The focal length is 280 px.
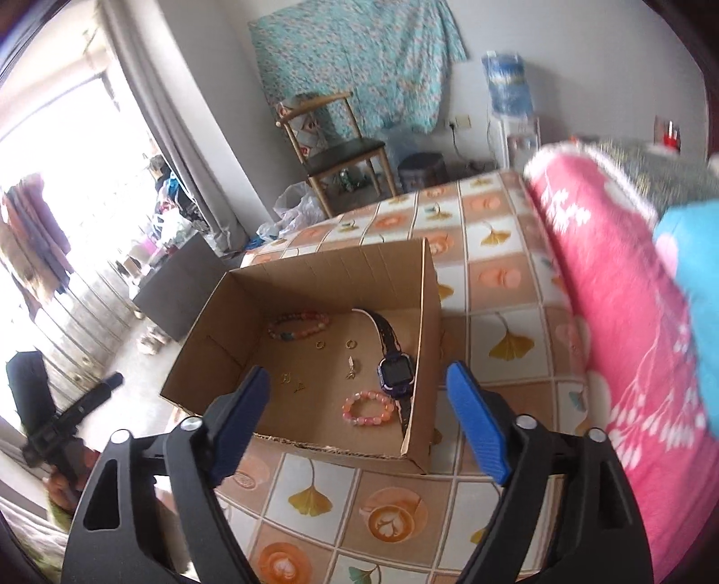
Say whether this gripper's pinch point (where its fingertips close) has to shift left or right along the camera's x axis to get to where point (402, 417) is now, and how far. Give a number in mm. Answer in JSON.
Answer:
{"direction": "right", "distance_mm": 45}

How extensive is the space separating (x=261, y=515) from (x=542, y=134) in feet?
6.951

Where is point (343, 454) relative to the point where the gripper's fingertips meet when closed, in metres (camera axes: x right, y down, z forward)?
(-0.009, 0.067, 0.032)

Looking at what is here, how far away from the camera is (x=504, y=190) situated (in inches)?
17.90

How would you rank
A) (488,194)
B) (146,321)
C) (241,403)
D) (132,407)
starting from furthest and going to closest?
(146,321), (132,407), (488,194), (241,403)

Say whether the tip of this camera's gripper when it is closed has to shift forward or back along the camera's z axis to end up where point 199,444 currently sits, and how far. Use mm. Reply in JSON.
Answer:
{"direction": "back", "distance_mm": 67}

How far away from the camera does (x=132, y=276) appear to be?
3.993ft

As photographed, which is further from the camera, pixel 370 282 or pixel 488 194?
pixel 488 194

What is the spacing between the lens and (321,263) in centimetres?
34.0

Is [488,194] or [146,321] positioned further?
[146,321]

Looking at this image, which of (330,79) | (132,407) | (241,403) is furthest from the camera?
(330,79)

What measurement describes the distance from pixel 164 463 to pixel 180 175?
181.5 cm

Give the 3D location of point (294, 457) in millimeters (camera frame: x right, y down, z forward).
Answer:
(-71, 183, 271)

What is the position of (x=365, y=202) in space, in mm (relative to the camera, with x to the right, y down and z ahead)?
(54, -589, 1654)

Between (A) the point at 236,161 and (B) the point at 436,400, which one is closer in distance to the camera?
(B) the point at 436,400

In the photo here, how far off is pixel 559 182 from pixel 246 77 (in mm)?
1918

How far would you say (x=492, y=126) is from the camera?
1304 millimetres

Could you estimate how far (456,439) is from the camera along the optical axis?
0.755ft

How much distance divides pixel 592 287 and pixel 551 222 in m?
0.176

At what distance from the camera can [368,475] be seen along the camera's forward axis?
23.5cm

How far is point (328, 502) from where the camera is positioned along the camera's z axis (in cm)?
22.5

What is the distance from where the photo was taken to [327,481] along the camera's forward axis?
242 millimetres

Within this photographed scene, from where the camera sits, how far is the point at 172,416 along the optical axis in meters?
0.368

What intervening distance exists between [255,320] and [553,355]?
1.393 ft

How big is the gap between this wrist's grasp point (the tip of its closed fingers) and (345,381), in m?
0.202

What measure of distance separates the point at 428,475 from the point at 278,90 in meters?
2.114

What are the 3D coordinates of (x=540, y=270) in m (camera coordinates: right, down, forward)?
(0.246, -0.036, 0.310)
